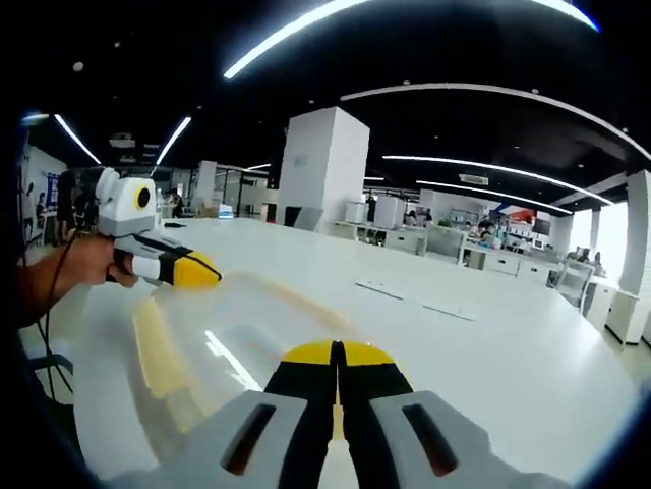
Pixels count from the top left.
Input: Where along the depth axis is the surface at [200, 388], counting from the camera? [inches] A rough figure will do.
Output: The camera is 6 inches from the surface at [200, 388].
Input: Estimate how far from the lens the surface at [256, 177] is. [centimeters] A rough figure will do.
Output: The camera is 595 centimeters from the surface at [256, 177].
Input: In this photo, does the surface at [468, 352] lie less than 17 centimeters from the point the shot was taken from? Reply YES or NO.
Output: NO
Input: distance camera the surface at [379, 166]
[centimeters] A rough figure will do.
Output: 567 centimeters or so.
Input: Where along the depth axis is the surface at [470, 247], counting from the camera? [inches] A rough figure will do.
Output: Roughly 80 inches.
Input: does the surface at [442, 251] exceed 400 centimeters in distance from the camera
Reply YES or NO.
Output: NO
